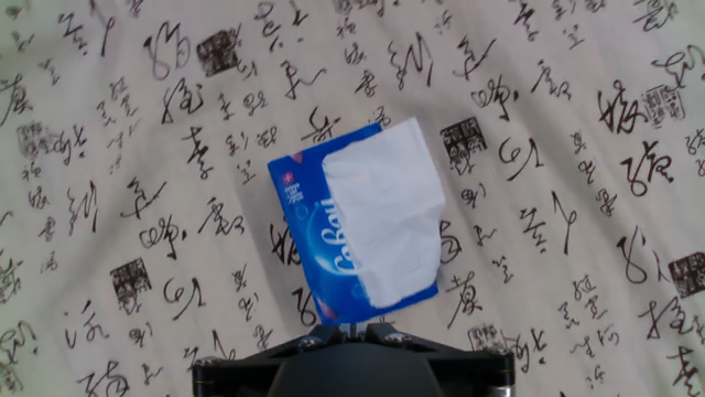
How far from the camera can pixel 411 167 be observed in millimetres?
365

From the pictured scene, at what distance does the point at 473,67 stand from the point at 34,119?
0.385 metres

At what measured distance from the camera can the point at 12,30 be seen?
0.440 meters

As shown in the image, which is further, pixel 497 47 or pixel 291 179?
pixel 497 47

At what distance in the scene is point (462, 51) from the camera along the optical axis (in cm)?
41.6

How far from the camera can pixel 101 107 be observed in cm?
43.7

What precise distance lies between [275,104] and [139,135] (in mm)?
122

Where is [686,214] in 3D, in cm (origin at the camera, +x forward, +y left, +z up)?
(40.2, -26.6, -0.7)

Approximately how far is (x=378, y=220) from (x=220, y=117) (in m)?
0.172

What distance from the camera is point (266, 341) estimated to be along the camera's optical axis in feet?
1.383

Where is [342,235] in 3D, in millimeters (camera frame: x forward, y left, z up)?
(367, 11, -22)

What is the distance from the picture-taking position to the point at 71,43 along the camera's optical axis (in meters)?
0.439

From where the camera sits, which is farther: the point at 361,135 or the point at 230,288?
the point at 230,288

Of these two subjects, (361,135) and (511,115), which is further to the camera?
(511,115)

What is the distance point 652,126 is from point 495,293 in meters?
0.186

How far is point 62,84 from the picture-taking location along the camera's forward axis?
0.440 m

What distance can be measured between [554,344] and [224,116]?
0.335 meters

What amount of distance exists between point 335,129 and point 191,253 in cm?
16.3

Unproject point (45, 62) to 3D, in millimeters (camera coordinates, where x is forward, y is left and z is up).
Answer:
(440, 275, 127)

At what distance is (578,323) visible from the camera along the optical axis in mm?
405

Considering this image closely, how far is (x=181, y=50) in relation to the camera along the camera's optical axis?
43.3 centimetres
